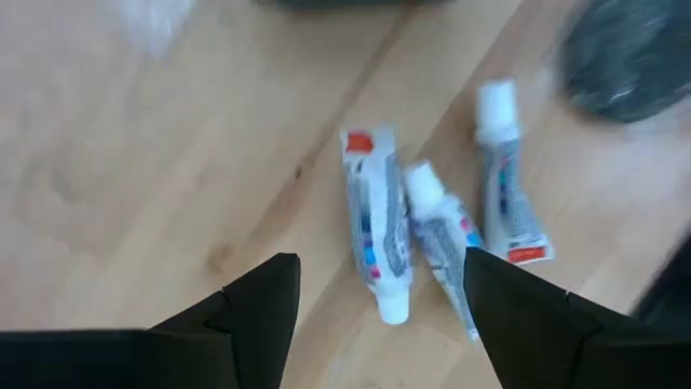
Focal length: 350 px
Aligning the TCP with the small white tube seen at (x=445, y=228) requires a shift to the right.
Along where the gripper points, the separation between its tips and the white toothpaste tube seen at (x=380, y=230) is 6 cm.
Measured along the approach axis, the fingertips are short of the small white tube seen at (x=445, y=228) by 7 cm.
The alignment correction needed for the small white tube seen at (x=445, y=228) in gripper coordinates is 4 cm right and 2 cm down.
